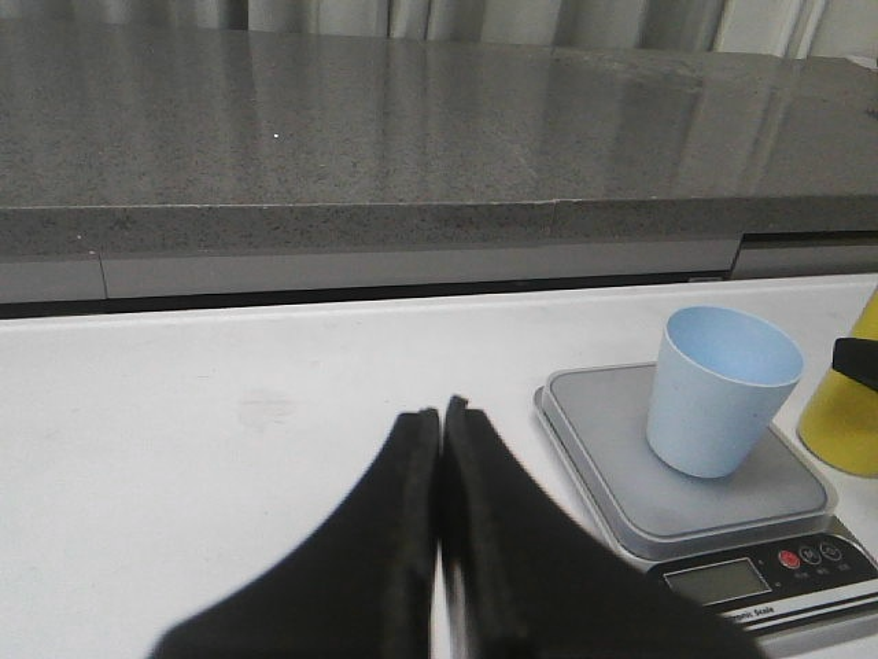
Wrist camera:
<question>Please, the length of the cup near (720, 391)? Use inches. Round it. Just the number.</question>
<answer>4</answer>
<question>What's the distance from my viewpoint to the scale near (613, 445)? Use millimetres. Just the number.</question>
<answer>426</answer>
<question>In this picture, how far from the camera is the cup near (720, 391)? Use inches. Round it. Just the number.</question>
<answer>14</answer>
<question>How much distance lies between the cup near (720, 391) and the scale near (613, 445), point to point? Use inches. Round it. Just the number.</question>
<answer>3</answer>
